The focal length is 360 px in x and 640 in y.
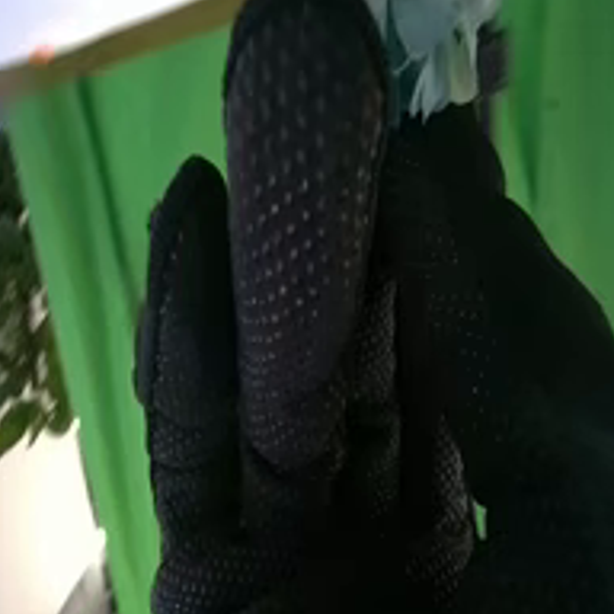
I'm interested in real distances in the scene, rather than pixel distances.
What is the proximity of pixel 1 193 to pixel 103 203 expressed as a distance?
1783 mm

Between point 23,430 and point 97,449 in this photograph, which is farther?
point 23,430

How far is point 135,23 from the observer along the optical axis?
0.258 meters

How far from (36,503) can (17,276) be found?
1.016 m

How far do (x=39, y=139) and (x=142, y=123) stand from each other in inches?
11.91

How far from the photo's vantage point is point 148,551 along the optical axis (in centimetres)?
133.3

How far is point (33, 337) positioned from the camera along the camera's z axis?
8.468 ft

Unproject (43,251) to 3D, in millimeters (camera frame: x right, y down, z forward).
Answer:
(-869, -104, 1184)

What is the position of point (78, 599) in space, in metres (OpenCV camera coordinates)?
(-1.998, 1.439, 3.094)

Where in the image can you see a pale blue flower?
[433,23]

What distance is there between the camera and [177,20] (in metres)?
0.273

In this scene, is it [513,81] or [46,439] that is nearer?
[513,81]

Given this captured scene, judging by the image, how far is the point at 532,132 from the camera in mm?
1070

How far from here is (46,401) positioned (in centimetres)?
263.4

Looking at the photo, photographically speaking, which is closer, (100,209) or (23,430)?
(100,209)

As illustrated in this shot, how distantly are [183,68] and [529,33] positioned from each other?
3.386ft

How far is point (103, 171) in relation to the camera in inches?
47.13

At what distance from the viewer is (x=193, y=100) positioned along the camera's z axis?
45.46 inches
